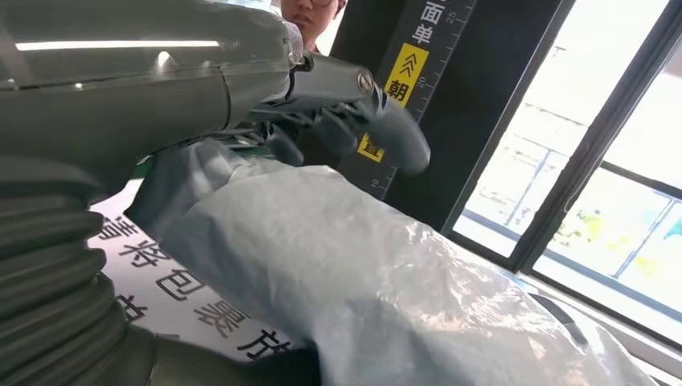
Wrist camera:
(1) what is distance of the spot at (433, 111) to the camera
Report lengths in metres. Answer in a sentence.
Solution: In camera coordinates, the spot at (433, 111) has a depth of 0.249m.
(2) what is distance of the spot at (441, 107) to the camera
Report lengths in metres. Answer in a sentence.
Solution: In camera coordinates, the spot at (441, 107) has a depth of 0.247m.
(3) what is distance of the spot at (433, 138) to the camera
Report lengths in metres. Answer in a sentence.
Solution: In camera coordinates, the spot at (433, 138) has a depth of 0.251m.
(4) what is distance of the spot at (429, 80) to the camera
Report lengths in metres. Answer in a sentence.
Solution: In camera coordinates, the spot at (429, 80) has a depth of 0.248m.
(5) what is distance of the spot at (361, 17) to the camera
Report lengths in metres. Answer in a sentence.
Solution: In camera coordinates, the spot at (361, 17) has a depth of 0.264m.
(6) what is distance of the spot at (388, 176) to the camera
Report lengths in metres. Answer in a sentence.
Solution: In camera coordinates, the spot at (388, 176) has a depth of 0.266m.
